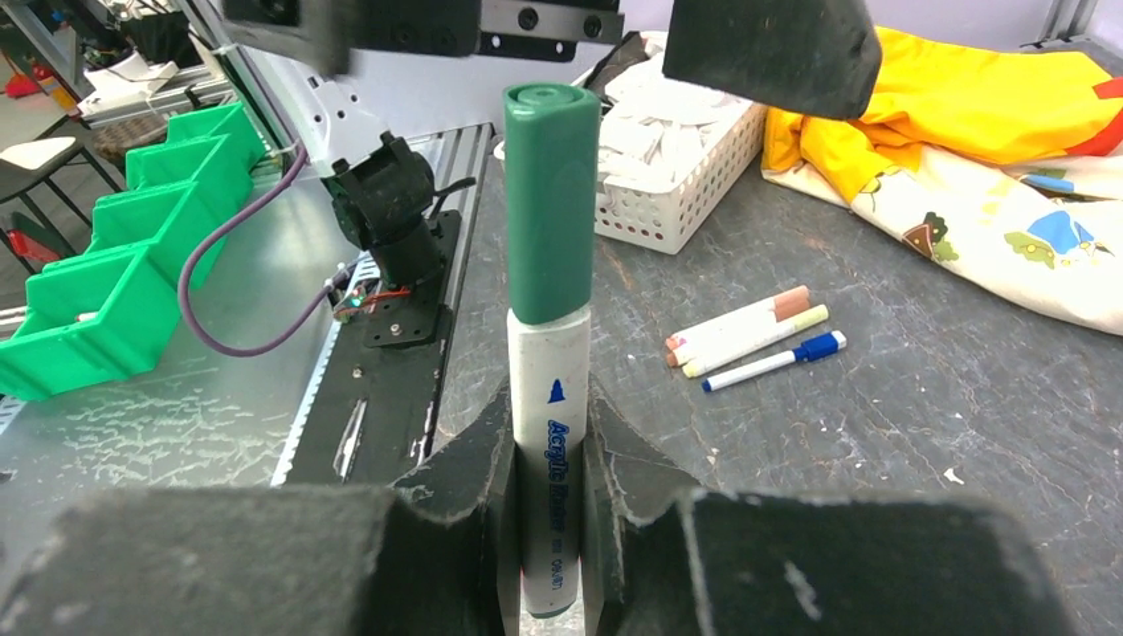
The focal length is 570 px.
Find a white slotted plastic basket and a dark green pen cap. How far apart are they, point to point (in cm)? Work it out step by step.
White slotted plastic basket: at (653, 217), depth ~ 50.9 cm
Dark green pen cap: at (551, 111), depth ~ 6.6 cm
Gap across the image ~ 10.8 cm
Depth gap = 50.9 - 6.6 = 44.3 cm
Distance = sqrt(gap across the image**2 + depth gap**2) = sqrt(10.8**2 + 44.3**2) = 45.6 cm
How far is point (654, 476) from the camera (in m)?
0.082
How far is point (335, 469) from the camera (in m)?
0.447
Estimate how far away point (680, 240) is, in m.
0.525
